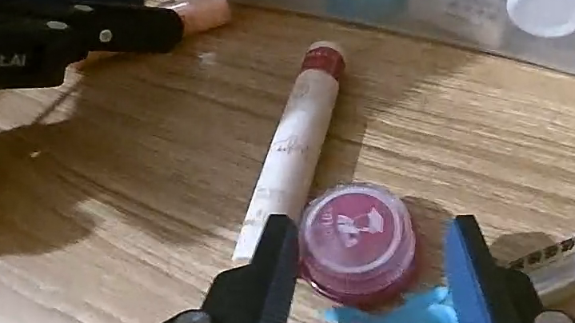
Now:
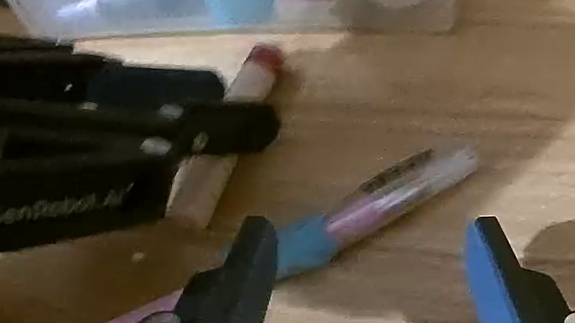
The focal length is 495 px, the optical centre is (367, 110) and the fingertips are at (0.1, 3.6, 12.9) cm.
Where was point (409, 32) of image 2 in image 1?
[559, 71]
